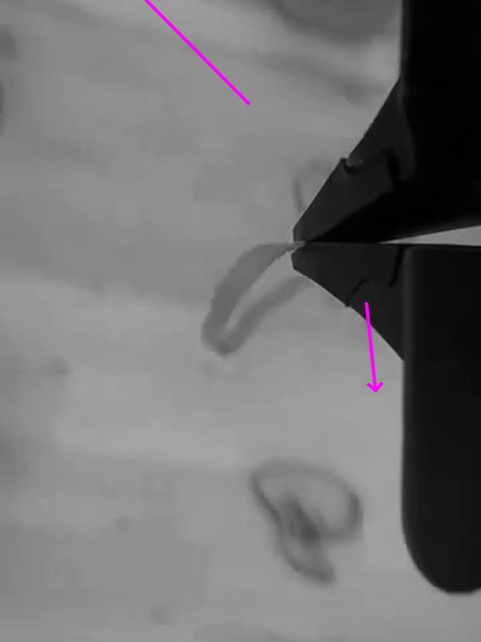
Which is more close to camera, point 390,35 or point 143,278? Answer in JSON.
{"estimate": "point 143,278"}

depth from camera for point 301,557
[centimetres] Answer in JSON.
{"estimate_cm": 26.8}

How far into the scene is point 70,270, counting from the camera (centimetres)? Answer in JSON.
{"estimate_cm": 26.6}

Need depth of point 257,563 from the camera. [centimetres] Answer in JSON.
{"estimate_cm": 26.5}

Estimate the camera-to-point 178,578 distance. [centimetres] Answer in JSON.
{"estimate_cm": 25.8}

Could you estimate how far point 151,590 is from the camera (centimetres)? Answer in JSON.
{"estimate_cm": 25.5}

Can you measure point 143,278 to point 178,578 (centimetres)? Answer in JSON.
{"estimate_cm": 17.5}

